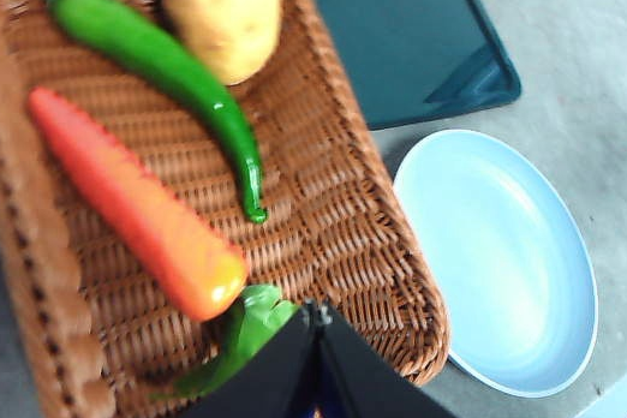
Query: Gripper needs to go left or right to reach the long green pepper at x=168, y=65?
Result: left
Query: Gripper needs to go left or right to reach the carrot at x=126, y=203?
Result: left
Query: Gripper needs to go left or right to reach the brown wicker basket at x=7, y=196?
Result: left
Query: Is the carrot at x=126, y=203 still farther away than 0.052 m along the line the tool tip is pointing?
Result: yep
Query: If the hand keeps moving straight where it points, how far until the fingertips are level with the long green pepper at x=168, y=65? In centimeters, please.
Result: 18.5
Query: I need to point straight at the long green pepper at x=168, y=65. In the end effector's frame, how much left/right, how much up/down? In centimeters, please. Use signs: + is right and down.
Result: (-7.9, -4.2)
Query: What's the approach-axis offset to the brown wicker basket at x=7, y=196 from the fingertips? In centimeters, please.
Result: 8.4
